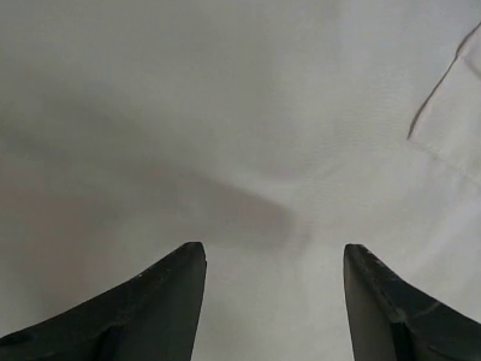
Input: Distance between end-effector fingertips and the cloth at (277, 87)? Reply in plain English.
Output: About 5.9 cm straight-line.
